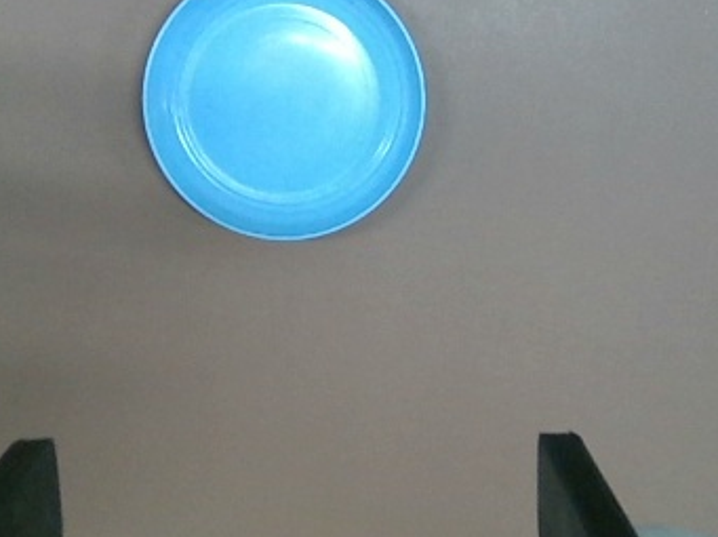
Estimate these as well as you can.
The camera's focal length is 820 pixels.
Q: Along the approach vector, what's the offset from the TCP to the plain light-blue plate at pixel column 285, row 91 in cm?
A: 43 cm
Q: does the gripper need to shift right to line up with the plain light-blue plate at pixel column 285, row 91
(yes/no)
A: no
